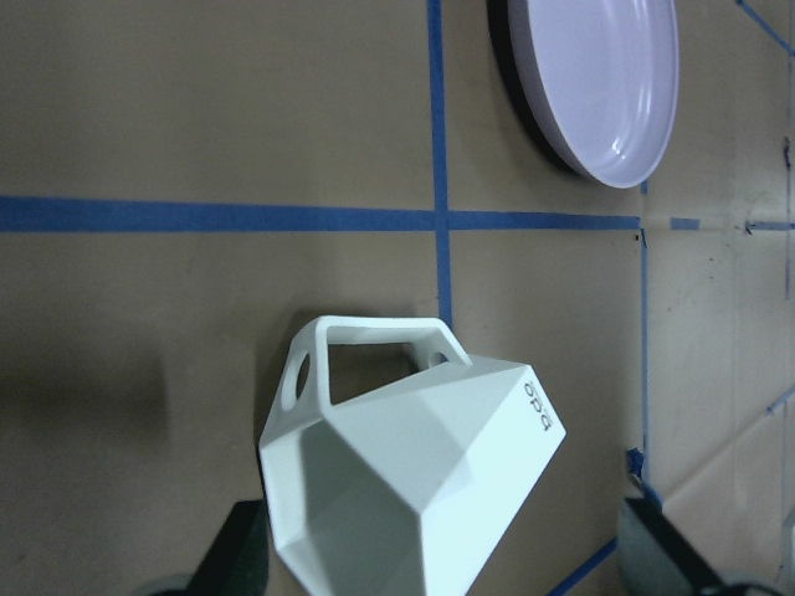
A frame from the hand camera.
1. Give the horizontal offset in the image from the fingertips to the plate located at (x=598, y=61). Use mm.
Something like 119 millimeters to the right.
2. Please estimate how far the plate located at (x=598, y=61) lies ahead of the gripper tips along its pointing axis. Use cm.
Approximately 24.2 centimeters.
